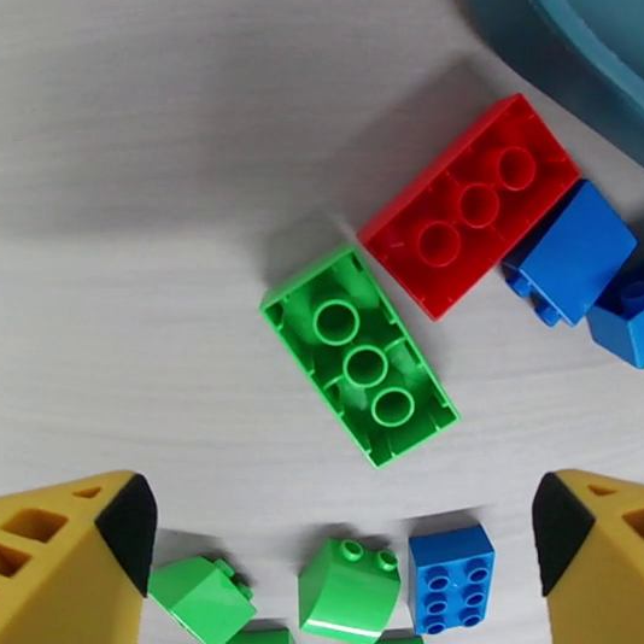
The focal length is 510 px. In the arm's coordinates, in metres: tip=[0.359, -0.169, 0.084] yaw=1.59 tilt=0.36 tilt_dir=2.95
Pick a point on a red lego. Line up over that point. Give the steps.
Red lego: at (470, 206)
Spot straight below the gripper: (318, 409)
Offset right in the image ≈ 0.042 m
Offset up in the image ≈ 0.059 m
Image right, in the arm's axes = (cos(yaw), sin(yaw)) = (cos(1.59), sin(1.59)) = (-0.019, 1.000)
Image up, in the arm's axes = (-sin(yaw), cos(yaw)) = (-1.000, -0.019)
Move = offset right × image right + offset up × image up = 0.042 × (-0.019, 1.000) + 0.059 × (-1.000, -0.019) = (-0.060, 0.041) m
New position = tip + move = (0.359, -0.169) + (-0.060, 0.041) = (0.299, -0.128) m
Length of the move = √((-0.060)² + 0.041²) = 0.073 m
Lined up already (within 0.02 m)? 0.073 ≥ 0.02, so no
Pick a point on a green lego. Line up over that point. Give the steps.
Green lego: at (361, 357)
Spot straight below the gripper: (318, 409)
Offset right in the image ≈ 0.012 m
Offset up in the image ≈ 0.015 m
Image right, in the arm's axes = (cos(yaw), sin(yaw)) = (cos(1.59), sin(1.59)) = (-0.019, 1.000)
Image up, in the arm's axes = (-sin(yaw), cos(yaw)) = (-1.000, -0.019)
Move = offset right × image right + offset up × image up = 0.012 × (-0.019, 1.000) + 0.015 × (-1.000, -0.019) = (-0.015, 0.012) m
New position = tip + move = (0.359, -0.169) + (-0.015, 0.012) = (0.344, -0.157) m
Length of the move = √((-0.015)² + 0.012²) = 0.019 m
Lined up already (within 0.02 m)? 0.019 < 0.02, so yes
